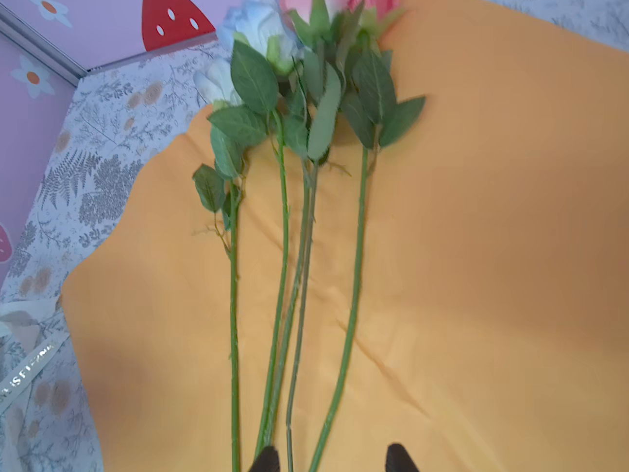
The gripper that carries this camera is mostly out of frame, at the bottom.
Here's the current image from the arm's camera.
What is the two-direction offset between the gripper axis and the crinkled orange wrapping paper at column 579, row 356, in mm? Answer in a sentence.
You'd move 154 mm right and 43 mm down.
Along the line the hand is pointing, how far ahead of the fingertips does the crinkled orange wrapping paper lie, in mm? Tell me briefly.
96 mm or so.
